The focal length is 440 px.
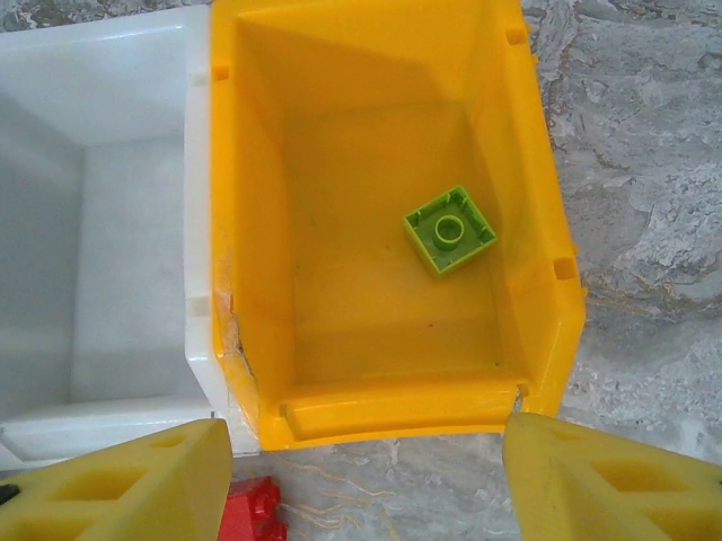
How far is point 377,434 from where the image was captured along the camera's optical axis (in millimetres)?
180

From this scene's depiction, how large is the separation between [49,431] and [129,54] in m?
0.163

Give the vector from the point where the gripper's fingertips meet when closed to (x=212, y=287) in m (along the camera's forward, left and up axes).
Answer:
(0.057, 0.052, 0.030)

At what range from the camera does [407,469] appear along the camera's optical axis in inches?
8.14

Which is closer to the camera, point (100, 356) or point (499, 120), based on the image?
point (499, 120)

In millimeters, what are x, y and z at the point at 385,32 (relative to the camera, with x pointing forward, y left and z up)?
(189, -10, 103)

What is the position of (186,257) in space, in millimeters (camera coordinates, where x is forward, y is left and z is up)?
(156, 62, 5)

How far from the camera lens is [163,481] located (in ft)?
0.214

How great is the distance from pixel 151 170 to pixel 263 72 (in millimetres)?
94

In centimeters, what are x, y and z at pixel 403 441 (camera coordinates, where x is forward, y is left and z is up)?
(21.0, -1.9, -8.1)

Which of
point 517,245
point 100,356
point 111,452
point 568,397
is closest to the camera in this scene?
point 111,452

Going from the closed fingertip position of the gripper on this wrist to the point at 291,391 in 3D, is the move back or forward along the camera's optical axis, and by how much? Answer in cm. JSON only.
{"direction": "forward", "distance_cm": 9.2}

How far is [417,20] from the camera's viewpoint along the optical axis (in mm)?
184

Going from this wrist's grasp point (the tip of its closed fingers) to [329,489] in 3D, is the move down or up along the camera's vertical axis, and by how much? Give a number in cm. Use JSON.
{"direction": "down", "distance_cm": 6.9}

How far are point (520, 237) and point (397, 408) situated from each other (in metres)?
0.082

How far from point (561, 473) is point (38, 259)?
24.1 cm

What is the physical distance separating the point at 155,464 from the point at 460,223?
6.38 inches

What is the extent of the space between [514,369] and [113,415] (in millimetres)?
164

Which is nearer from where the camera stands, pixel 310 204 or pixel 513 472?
pixel 513 472

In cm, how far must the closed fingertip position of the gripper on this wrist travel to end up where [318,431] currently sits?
9.1

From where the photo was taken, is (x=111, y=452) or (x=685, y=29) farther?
(x=685, y=29)

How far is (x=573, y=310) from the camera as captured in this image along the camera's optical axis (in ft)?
0.458

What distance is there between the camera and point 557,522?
70mm

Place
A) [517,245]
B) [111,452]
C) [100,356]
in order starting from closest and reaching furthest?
1. [111,452]
2. [517,245]
3. [100,356]

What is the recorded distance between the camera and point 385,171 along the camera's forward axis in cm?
23.4

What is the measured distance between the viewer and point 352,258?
0.226 metres

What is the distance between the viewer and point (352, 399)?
0.172 metres
